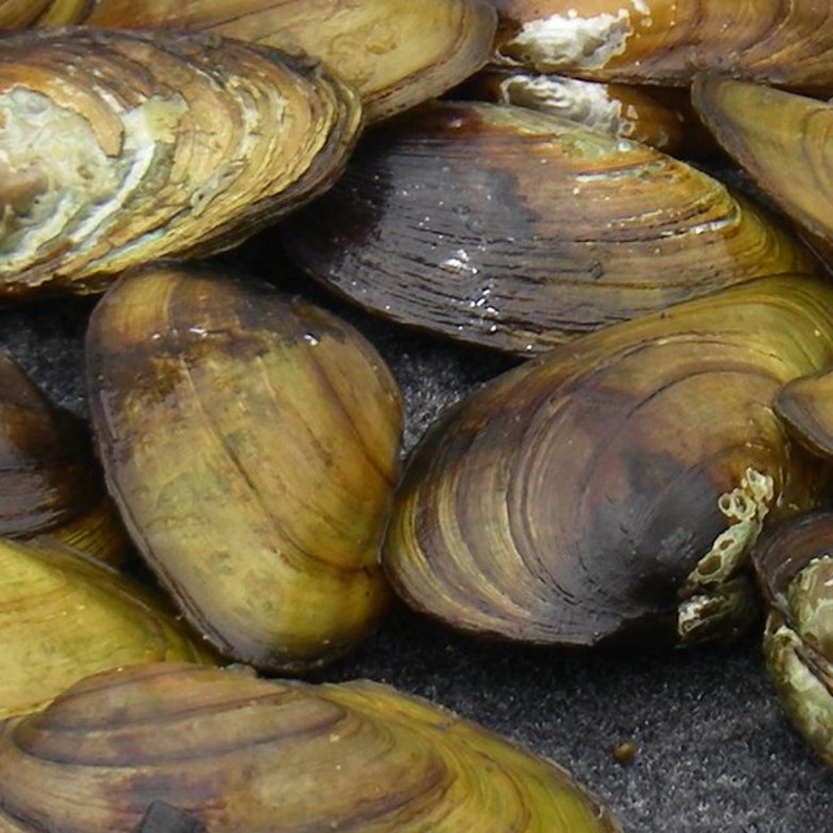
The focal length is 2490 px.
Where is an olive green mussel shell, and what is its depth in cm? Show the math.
Position in the image: (527, 228)
Endpoints: (289, 220), (808, 255)
Apparent span = sqrt((808 - 289)**2 + (255 - 220)**2) = 520 px
True span ~ 9.4 cm
Depth = focal length * true span / apparent span = 2490 * 9.4 / 520 = 45.0 cm
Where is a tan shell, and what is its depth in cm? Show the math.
Position in the image: (247, 457)
Endpoints: (162, 266), (333, 656)
Apparent span = sqrt((333 - 162)**2 + (656 - 266)**2) = 426 px
True span ~ 7.0 cm
Depth = focal length * true span / apparent span = 2490 * 7.0 / 426 = 40.9 cm
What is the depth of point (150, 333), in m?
0.415
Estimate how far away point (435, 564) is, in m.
0.406
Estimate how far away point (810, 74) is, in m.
0.471
